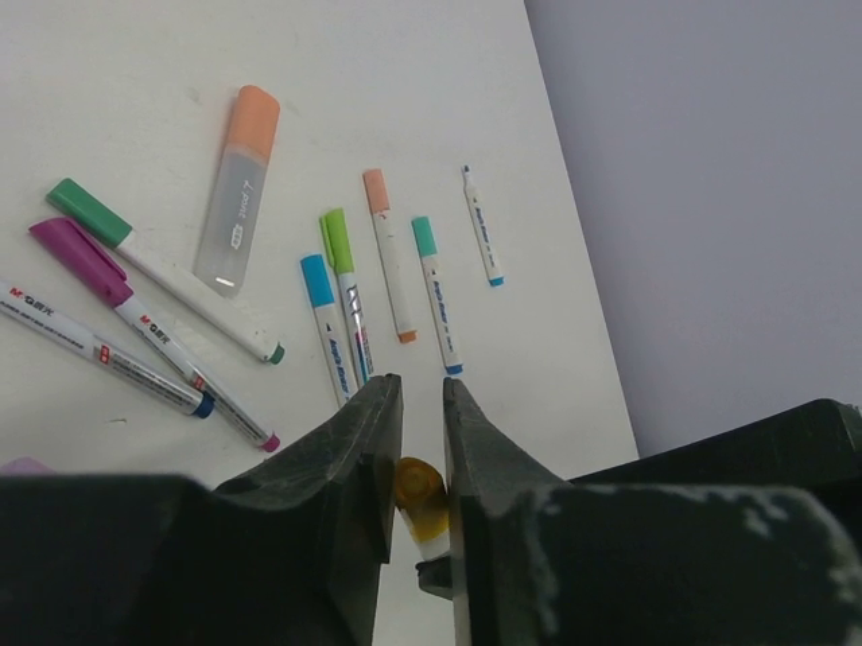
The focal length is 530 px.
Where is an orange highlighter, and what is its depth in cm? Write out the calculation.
Location: (232, 218)
Opposite edges: (216, 185), (260, 196)
Size in the image = sqrt((260 - 216)^2 + (196 - 185)^2) = 45 px
Physical size: about 2.2 cm
Depth = focal length * physical size / size in the image = 530 * 2.2 / 45 = 25.9 cm
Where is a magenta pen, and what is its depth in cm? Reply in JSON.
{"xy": [61, 236], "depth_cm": 20.4}
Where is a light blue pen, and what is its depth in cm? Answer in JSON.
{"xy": [318, 288], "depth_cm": 30.8}
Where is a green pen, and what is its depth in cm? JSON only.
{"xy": [333, 228], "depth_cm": 32.5}
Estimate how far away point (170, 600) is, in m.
0.03
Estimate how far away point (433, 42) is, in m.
0.47
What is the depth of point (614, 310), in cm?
73.5
